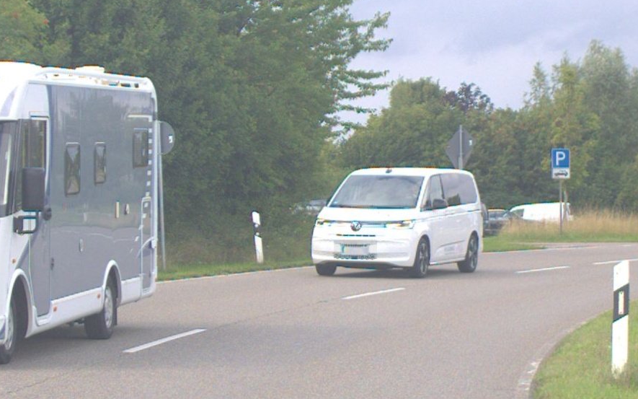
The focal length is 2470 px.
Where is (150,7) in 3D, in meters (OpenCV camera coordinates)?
(-3.38, -3.83, 49.58)

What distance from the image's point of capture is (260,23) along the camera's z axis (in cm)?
5413

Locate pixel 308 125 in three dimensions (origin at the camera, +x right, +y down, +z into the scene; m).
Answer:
(-0.22, -1.60, 53.85)

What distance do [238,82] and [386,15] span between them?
6059 mm

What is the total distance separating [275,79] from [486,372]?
34241 mm

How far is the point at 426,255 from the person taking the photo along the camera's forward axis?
42.6 meters

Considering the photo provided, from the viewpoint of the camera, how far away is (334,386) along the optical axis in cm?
1943

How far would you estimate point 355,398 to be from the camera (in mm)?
18461

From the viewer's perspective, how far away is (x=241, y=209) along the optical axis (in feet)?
193

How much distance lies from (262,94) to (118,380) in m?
33.2

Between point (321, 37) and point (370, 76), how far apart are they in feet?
5.68

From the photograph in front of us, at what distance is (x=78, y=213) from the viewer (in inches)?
889

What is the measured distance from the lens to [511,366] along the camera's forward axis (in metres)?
22.3

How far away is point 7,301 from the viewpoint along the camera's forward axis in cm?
2105

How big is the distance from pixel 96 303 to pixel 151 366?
233cm

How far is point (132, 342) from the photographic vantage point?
2397 centimetres

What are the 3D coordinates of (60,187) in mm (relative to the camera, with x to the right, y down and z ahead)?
(-2266, -104, 21634)
